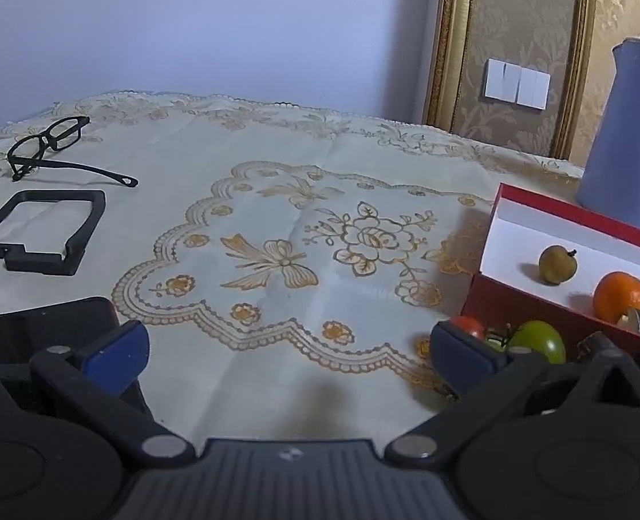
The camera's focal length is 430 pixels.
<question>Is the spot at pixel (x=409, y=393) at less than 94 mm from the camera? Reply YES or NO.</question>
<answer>NO</answer>
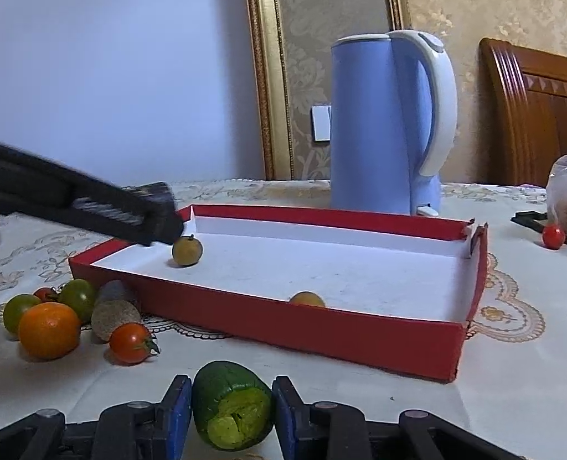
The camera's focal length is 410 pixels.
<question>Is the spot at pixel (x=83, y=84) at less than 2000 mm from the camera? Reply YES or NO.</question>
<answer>YES</answer>
